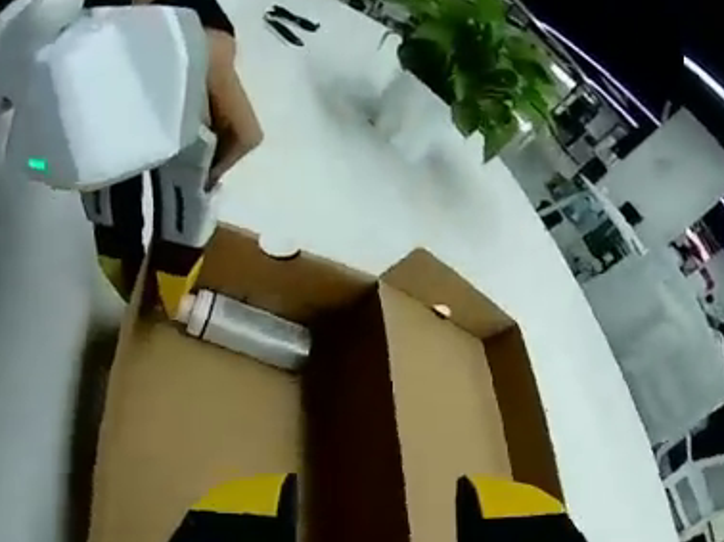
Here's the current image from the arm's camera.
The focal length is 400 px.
How far from the spot at pixel (351, 462) is the spot at pixel (485, 161)? In centimeters, please. Roughly is fine. 58cm
Please report the distance between the lens and the spot at pixel (481, 338). In centimeters, please. Roughly is fine. 37cm
Is the spot at pixel (286, 292) out past 10cm from the camera? yes
depth from camera for the spot at pixel (351, 462)
In centimeters, please. Roughly is fine. 24cm
